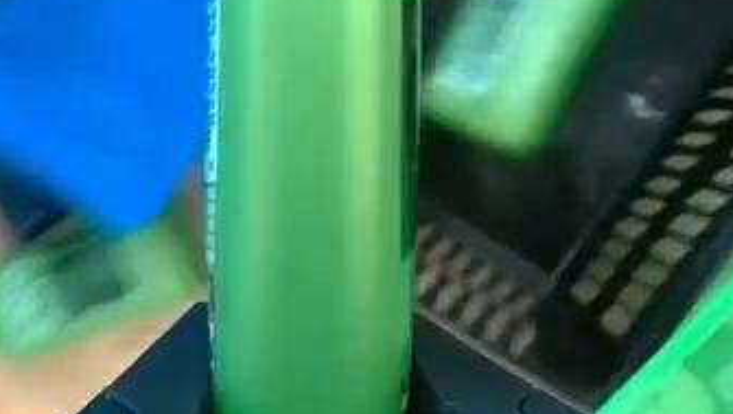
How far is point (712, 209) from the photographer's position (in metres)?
0.170

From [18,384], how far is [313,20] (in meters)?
0.227

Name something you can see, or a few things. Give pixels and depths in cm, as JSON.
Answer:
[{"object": "bright green tube", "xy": [313, 156], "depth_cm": 8.3}]

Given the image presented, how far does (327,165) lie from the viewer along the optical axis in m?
0.084

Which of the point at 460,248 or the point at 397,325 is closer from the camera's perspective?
the point at 397,325

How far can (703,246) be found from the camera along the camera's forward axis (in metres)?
0.165

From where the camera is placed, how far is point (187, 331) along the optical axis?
3.55 inches

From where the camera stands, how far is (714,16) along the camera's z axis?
208 mm

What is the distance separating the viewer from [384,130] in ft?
0.281

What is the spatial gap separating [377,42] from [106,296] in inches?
6.37

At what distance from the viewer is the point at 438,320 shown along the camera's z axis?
0.176 m

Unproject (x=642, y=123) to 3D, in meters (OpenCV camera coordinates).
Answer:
(0.075, -0.023, 0.213)

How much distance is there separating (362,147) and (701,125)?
140 millimetres

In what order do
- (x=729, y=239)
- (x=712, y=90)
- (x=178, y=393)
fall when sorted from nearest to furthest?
1. (x=178, y=393)
2. (x=729, y=239)
3. (x=712, y=90)

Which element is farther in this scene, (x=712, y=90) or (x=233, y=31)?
(x=712, y=90)

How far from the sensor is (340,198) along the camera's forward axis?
3.30 inches

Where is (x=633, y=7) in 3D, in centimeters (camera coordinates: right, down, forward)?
(7.1, -5.4, 21.1)

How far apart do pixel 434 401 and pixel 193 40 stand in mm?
179
